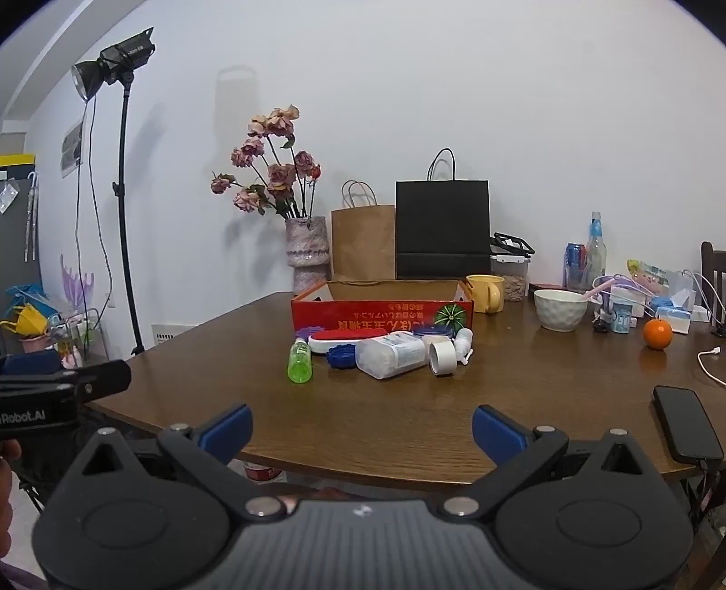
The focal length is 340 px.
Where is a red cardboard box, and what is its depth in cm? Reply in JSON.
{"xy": [394, 306], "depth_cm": 59.1}
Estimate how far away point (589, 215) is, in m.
0.811
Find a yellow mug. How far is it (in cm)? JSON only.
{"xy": [488, 287], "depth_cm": 73.0}
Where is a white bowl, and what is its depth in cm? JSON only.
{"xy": [561, 310], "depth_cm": 57.2}
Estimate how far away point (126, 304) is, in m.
1.450
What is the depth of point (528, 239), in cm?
89.4
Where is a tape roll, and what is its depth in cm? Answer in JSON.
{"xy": [442, 355], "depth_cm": 43.3}
